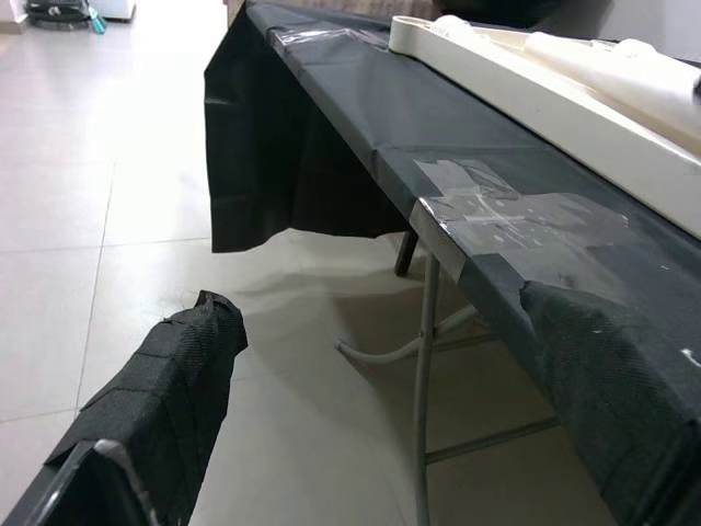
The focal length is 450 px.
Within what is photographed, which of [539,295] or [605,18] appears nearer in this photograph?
[539,295]

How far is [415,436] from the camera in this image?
2.424 feet

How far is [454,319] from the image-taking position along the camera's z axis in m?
0.679

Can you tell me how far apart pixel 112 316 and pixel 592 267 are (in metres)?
1.063

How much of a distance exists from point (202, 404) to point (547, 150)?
351 millimetres

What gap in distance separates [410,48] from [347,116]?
0.268m

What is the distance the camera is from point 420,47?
54.8cm

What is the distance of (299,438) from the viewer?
84.9 cm

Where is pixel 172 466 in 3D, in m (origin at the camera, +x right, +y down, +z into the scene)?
(-0.030, 0.033, 0.072)

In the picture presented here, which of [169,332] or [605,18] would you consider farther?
[605,18]

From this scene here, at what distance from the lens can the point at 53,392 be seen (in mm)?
858

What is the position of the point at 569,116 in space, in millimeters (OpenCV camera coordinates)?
(169, -117, 351)

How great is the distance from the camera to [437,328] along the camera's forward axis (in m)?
0.700

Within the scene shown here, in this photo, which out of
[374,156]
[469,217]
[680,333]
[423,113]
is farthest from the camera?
[423,113]

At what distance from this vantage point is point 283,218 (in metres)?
0.979

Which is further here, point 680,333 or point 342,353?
point 342,353

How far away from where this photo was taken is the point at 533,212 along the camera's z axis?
0.872 feet

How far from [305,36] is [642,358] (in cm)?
56.8

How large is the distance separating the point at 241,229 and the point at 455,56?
0.583m

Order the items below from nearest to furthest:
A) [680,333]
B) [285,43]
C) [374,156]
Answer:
[680,333] < [374,156] < [285,43]

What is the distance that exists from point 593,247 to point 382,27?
53.3cm

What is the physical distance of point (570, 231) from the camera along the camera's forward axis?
0.253 m

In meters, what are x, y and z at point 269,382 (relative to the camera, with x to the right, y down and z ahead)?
(-0.181, 0.250, 0.939)
